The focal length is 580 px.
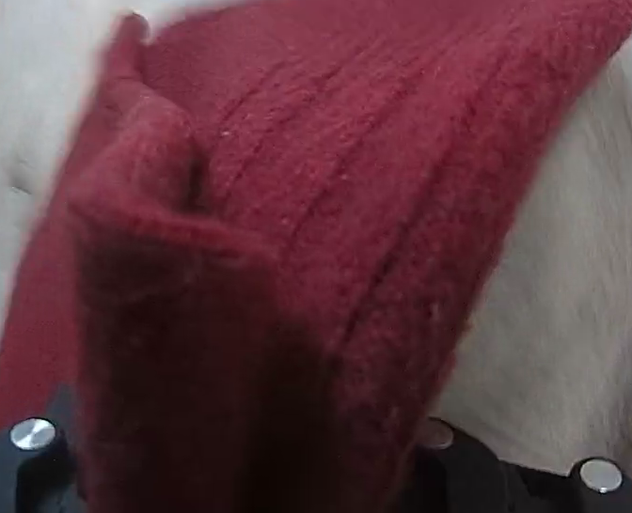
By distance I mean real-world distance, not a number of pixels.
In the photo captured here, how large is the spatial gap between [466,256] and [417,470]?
0.113 ft

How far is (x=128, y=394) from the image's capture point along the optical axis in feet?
0.22

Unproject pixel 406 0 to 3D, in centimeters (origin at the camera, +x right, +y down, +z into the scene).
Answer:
(2.4, -6.2, 13.1)

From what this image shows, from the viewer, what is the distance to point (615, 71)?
0.11 m

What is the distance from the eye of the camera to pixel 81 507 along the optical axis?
0.07 m

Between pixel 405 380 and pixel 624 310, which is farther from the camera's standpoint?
pixel 624 310

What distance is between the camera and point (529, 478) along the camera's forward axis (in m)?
0.09

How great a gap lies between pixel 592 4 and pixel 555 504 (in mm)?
87

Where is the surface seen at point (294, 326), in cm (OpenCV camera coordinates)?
(-0.3, 1.1, 8.6)

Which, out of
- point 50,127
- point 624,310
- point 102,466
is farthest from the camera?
point 50,127

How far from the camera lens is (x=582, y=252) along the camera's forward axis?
0.12 m

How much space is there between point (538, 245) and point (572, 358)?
26mm

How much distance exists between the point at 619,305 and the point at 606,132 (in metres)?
0.04

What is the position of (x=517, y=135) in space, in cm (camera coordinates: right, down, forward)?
(3.4, -1.9, 9.1)

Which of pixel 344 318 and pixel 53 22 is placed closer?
pixel 344 318

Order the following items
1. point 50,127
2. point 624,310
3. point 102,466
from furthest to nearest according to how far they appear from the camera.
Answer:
point 50,127
point 624,310
point 102,466

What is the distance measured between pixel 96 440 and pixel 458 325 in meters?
0.06

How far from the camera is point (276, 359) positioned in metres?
0.08

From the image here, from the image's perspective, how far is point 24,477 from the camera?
0.236 ft

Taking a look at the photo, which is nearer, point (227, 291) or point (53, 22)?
point (227, 291)

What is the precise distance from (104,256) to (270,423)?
3.5cm

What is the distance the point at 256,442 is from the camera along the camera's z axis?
80 mm

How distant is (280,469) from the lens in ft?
0.27
